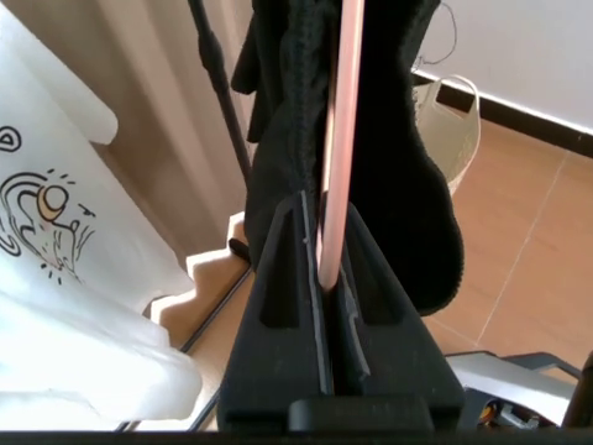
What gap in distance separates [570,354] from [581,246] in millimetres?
351

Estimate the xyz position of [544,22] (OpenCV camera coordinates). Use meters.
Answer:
(0.712, -0.575, 1.169)

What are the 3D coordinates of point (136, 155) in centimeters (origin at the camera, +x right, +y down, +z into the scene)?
(-33.1, -14.0, 81.6)

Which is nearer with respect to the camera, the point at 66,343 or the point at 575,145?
the point at 66,343

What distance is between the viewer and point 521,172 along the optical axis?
1.418 metres

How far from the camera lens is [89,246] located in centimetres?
64.2

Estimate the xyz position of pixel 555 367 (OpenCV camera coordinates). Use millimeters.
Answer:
(559, 314, 880)

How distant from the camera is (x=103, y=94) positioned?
2.223 ft

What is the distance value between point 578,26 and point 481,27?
260 millimetres

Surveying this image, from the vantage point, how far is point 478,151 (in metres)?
1.477

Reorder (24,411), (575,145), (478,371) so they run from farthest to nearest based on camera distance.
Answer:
(575,145)
(478,371)
(24,411)

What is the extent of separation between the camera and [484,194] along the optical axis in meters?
1.389

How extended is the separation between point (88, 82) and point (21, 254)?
0.358 metres

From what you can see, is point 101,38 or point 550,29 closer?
point 101,38

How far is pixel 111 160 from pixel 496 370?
883 millimetres

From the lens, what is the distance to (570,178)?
4.551ft

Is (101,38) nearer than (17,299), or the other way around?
(17,299)

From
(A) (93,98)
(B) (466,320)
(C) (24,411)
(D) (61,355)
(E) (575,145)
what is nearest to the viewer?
(C) (24,411)

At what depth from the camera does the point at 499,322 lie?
116.6cm

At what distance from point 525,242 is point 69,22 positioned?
4.335 ft

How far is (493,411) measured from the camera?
0.863 m

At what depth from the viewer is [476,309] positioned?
1.190m

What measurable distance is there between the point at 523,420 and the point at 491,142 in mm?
988
